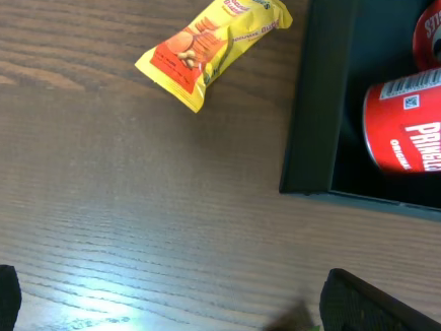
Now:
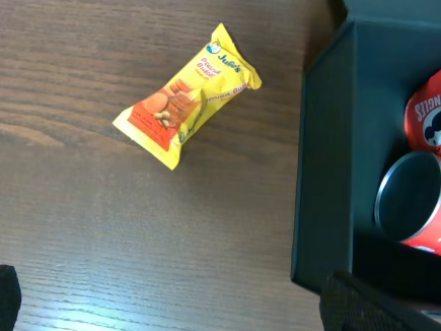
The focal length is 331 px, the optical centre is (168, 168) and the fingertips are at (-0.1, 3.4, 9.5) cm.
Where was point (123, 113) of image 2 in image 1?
[145, 54]
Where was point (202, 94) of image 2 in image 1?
[229, 33]
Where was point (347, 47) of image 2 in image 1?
out of view
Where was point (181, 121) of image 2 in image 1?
[207, 61]
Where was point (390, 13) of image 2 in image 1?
out of view
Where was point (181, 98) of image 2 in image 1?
[207, 36]
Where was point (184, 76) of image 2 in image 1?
[210, 14]
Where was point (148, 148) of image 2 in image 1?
[171, 91]
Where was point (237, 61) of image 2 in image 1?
out of view
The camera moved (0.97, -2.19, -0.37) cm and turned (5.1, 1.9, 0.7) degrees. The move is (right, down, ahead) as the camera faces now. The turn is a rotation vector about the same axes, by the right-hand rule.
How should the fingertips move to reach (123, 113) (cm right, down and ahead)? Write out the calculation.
Match in image 1: (145, 54)
Lens distortion: small
Corrected for the turn = (145, 54) rotated by (-5.1, -1.9, -0.7) degrees = (133, 86)
Disparity in y = 86 - 113 = -27 px
Pixels from centre = 86 - 168 = -82 px
Depth = (focal length · move down - pixels from centre · move ahead) / disparity = (331 · (-2.19) - (-82) · (-0.37)) / (-27) = (-724.89 - 30.34) / (-27) = -755.23 / (-27) = 28.0 cm
Right of the camera = (x - centre x) · depth / focal length = (123 - 168) · 28.0 / 331 = -3.8 cm
Down from the camera = (y - centre y) · depth / focal length = (113 - 168) · 28.0 / 331 = -4.7 cm
From the fingertips = (right, down, depth) - fingertips = (-3.8, -4.7, 28.0) - (-0.1, 3.4, 9.5) = (-3.7, -8.1, 18.5) cm
Between the fingers? no
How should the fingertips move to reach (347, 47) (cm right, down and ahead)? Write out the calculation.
Match in image 1: out of view, so can't triangulate
Depth by eye ≈ 22.1 cm
Right of the camera ≈ 12.1 cm
Down from the camera ≈ -8.2 cm
From the fingertips = (right, down, depth) - fingertips = (12.1, -8.2, 22.1) - (-0.1, 3.4, 9.5) = (12.2, -11.6, 12.6) cm
Between the fingers? no
